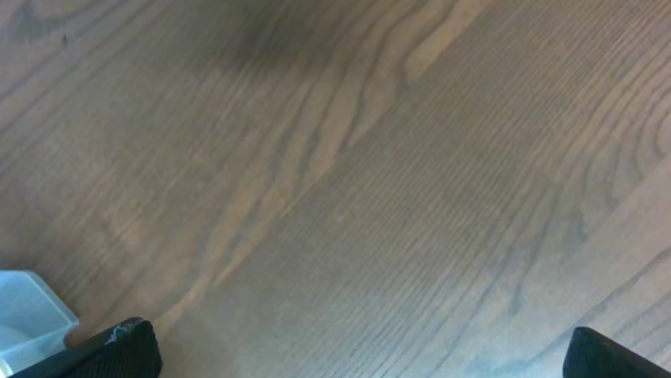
Input: What distance is point (254, 160) from the camera at? A rough figure will do.
Output: 344 millimeters.
Input: What's the z-distance of point (141, 275) from the camera? A rough figure will do.
Output: 345 millimeters.
Input: What's the distance from my viewpoint to point (594, 200)? A rough figure will do.
Output: 314 millimeters.
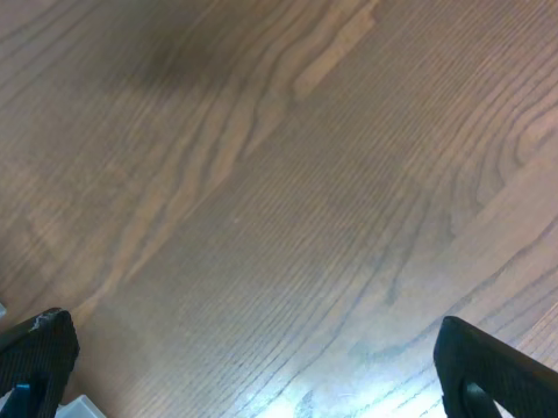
Input: What distance is point (91, 261) from the camera at? A rough figure will do.
Output: 326 millimeters.
Input: What's the z-distance of point (513, 23) from the camera? A rough figure will do.
Output: 345 millimeters.
Input: What's the distance from my viewpoint to point (472, 207)? A rough figure will do.
Output: 336 millimeters.
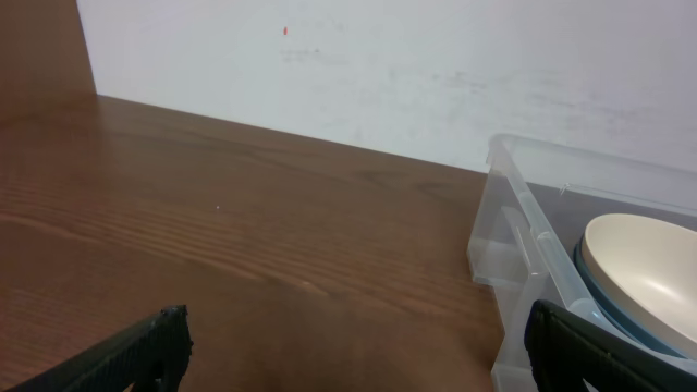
Input: What distance is point (194, 88) from the camera at? A rough figure will do.
Output: 632 millimeters.
Input: What's the z-distance of point (646, 339) from the camera? A rough figure will do.
Output: 231 millimeters.
Input: What's the distance from my viewpoint to point (100, 337)? A rough figure will do.
Output: 259 millimeters.
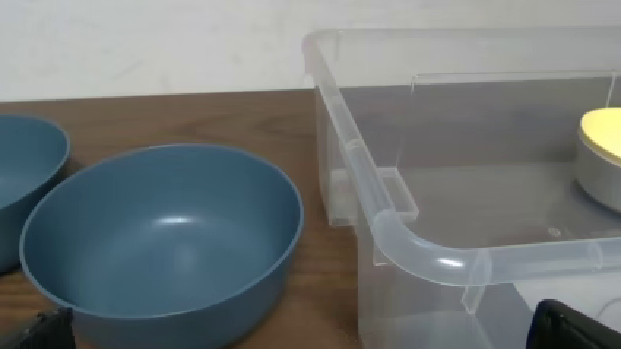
Input: What distance is point (329, 284) from the camera at? A rough figure will do.
Output: 326 millimeters.
Input: What's the z-distance of point (138, 38) from the camera? A rough figure will do.
Output: 552 millimeters.
Input: What's the distance from my viewpoint to point (496, 119)? A rough figure will do.
Output: 420 millimeters.
